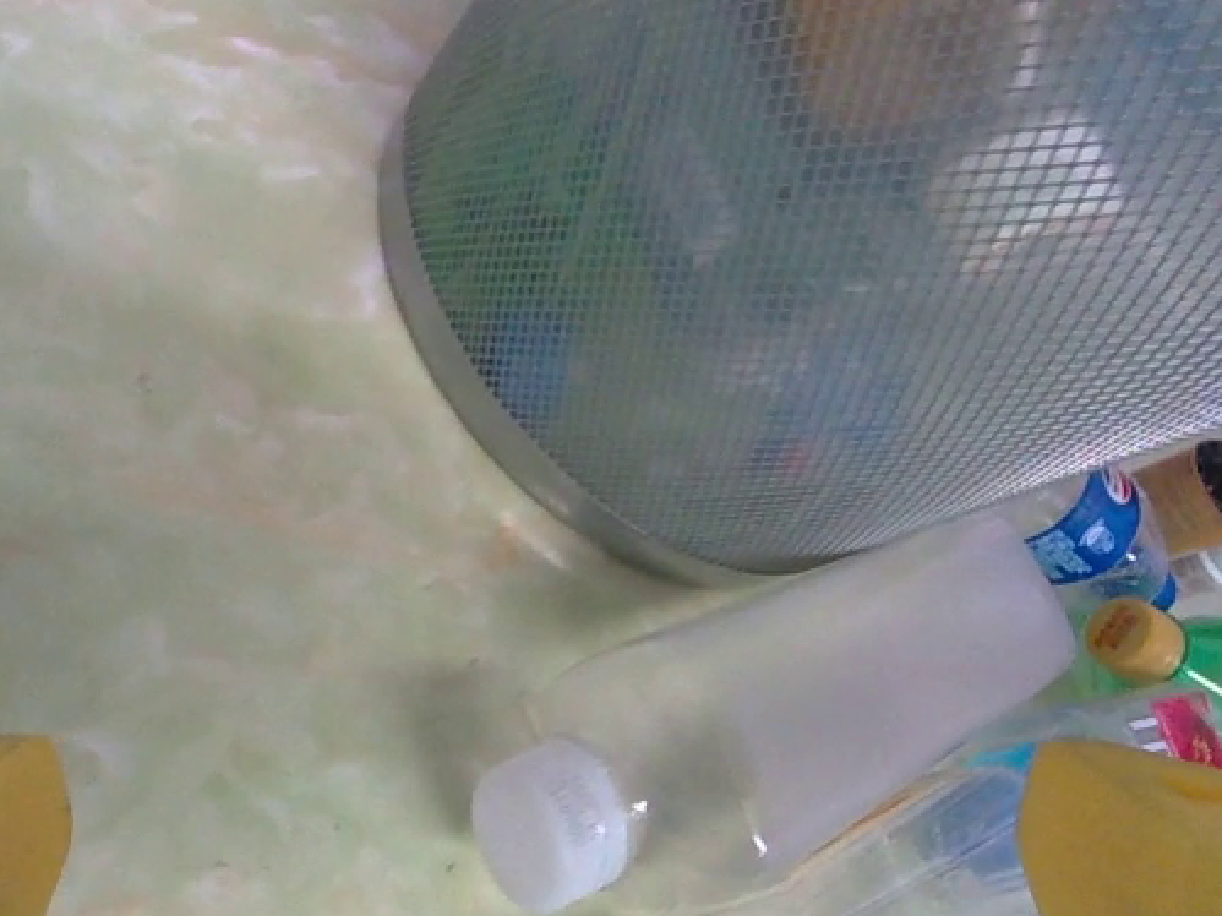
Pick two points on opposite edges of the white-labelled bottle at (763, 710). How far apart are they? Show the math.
Physical span ≈ 5.4 cm
Endpoints: (724, 611), (817, 845)
Span in pixels = √((817 − 724)² + (845 − 611)²) = 252 px
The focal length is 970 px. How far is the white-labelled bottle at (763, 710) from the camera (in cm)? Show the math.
Distance from the camera = focal length × physical span / span in pixels = 970 × 5.4 / 252 = 20.8 cm
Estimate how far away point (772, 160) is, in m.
0.185
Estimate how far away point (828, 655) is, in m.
0.236
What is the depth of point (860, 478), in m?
0.235
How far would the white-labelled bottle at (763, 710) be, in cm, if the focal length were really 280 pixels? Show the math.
Distance from the camera = focal length × physical span / span in pixels = 280 × 5.4 / 252 = 6.0 cm
